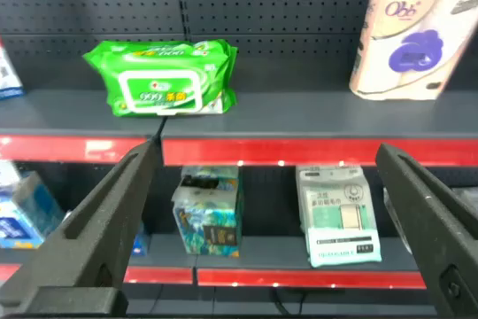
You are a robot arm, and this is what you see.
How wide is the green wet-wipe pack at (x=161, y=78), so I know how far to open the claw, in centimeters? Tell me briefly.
The breadth of the green wet-wipe pack at (x=161, y=78) is about 11.2 centimeters.

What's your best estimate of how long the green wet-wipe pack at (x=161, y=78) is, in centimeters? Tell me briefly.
The real-world length of the green wet-wipe pack at (x=161, y=78) comes to approximately 19.3 centimeters.

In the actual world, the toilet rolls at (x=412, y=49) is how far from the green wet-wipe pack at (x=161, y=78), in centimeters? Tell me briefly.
The toilet rolls at (x=412, y=49) and the green wet-wipe pack at (x=161, y=78) are 38.3 centimeters apart.

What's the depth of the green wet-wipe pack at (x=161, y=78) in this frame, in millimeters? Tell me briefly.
The green wet-wipe pack at (x=161, y=78) appears at a camera distance of 428 millimeters.

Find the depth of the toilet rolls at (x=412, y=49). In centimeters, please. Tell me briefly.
The depth of the toilet rolls at (x=412, y=49) is 44.4 centimeters.

